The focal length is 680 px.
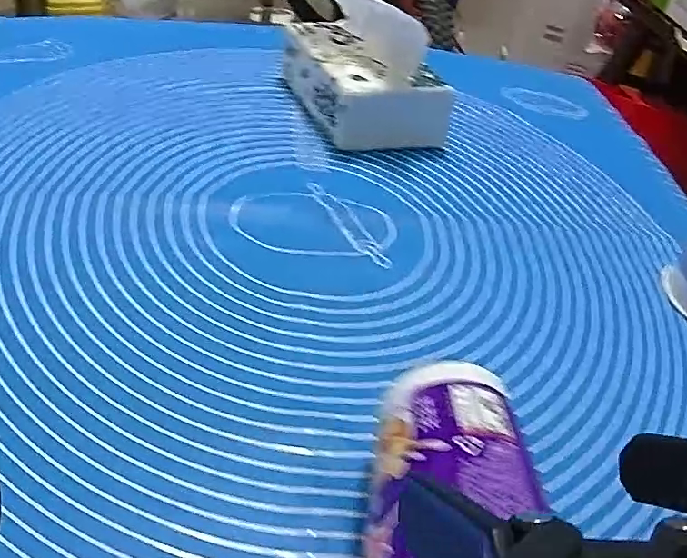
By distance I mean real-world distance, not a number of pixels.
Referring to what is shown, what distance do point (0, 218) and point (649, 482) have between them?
1.145 ft

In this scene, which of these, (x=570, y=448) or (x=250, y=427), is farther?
(x=570, y=448)

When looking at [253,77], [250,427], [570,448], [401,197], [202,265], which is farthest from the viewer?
[253,77]

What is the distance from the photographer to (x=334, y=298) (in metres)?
0.351

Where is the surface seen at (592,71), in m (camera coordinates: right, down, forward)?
(0.577, -0.463, 1.415)

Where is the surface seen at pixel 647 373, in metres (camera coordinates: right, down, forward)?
(0.174, 0.050, 0.354)

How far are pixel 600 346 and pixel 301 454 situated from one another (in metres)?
0.189

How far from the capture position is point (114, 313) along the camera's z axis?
31.4 centimetres

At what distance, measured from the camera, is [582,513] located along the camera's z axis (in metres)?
0.274

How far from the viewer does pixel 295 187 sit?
42.6cm

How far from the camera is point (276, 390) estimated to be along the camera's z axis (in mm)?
298

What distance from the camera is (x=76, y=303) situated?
315 millimetres

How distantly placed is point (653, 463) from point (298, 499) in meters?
0.143

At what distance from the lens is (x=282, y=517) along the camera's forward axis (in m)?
0.248

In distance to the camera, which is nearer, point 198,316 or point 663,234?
point 198,316

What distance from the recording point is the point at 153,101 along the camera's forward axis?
491 millimetres

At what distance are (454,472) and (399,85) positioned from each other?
0.320 meters

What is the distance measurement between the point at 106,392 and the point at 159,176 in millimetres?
177

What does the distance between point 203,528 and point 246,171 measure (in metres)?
0.255

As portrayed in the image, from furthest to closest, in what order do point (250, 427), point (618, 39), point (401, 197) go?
point (618, 39), point (401, 197), point (250, 427)

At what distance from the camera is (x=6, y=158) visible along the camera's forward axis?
1.327ft

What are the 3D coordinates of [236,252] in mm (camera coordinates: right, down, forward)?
(-58, -15, 366)
